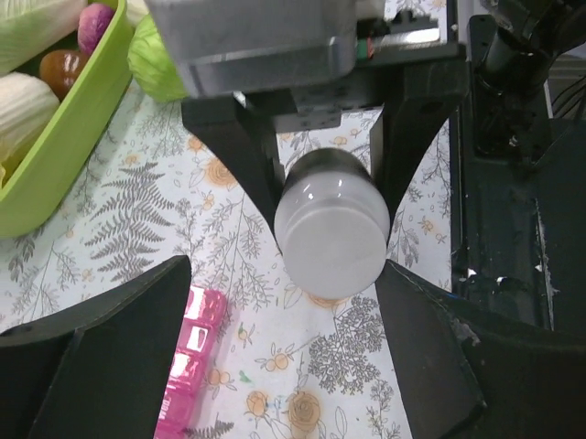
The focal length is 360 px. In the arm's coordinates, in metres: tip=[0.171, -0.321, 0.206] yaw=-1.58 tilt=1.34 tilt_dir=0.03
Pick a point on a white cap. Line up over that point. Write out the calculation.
White cap: pixel (332, 223)
Where the gripper would land: (282, 266)
Error right in the picture ≈ 0.022 m
Error up in the picture ≈ 0.007 m
Picture right, in the arm's axes = (cos(yaw), sin(yaw)) = (cos(-1.58), sin(-1.58)) = (-0.009, -1.000)
Picture up, in the arm's axes = (-sin(yaw), cos(yaw)) = (1.000, -0.009)
Move = error right × picture right + error up × picture up = 0.022 × (-0.009, -1.000) + 0.007 × (1.000, -0.009) = (0.007, -0.022) m
New position = tip + move = (0.171, -0.321) + (0.007, -0.022) = (0.178, -0.343) m
Length of the move = √(0.007² + (-0.022)²) = 0.023 m
Lined up already (within 0.02 m)? 0.023 ≥ 0.02, so no
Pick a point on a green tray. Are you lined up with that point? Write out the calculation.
Green tray: pixel (41, 180)
Where the gripper would land: (282, 266)
Error right in the picture ≈ -0.271 m
Error up in the picture ≈ 0.149 m
Picture right, in the arm's axes = (cos(yaw), sin(yaw)) = (cos(-1.58), sin(-1.58)) = (-0.009, -1.000)
Picture up, in the arm's axes = (-sin(yaw), cos(yaw)) = (1.000, -0.009)
Move = error right × picture right + error up × picture up = -0.271 × (-0.009, -1.000) + 0.149 × (1.000, -0.009) = (0.151, 0.270) m
New position = tip + move = (0.171, -0.321) + (0.151, 0.270) = (0.322, -0.051) m
Length of the move = √(0.151² + 0.270²) = 0.309 m
Lined up (within 0.02 m)? 0.309 ≥ 0.02, so no
